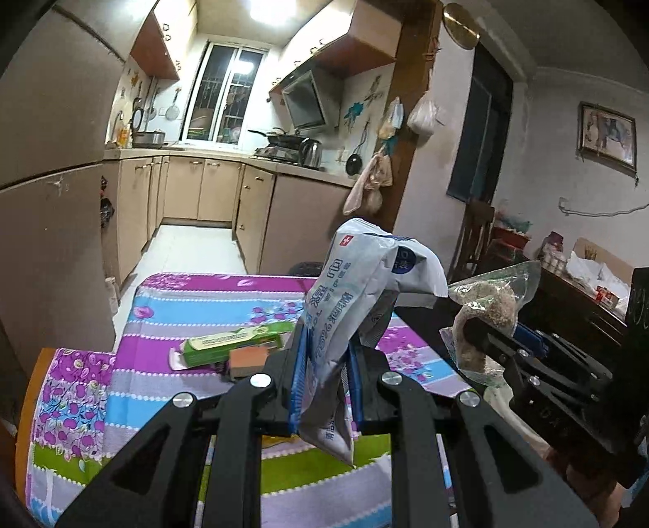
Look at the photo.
**Question:** distance from camera to the striped floral cloth at pixel 192,303, in millimetres? Don't guess: give "unknown" if it isn't shown.
**Answer:** About 446mm.

**Question:** Pick the nearer of the orange sponge block and the spot at 469,445. Don't guess: give "unknown" if it isn't shown.
**Answer:** The spot at 469,445.

**Question:** Find any bag. Give the pixel, then the depth in millimetres. Don't guess: give "unknown" if it isn't shown.
**Answer:** 486,312, 146mm

**Question:** Estimate the distance from the camera to the green box. (in millimetres)
Don't guess: give "unknown" if it isn't shown.
**Answer:** About 315mm.

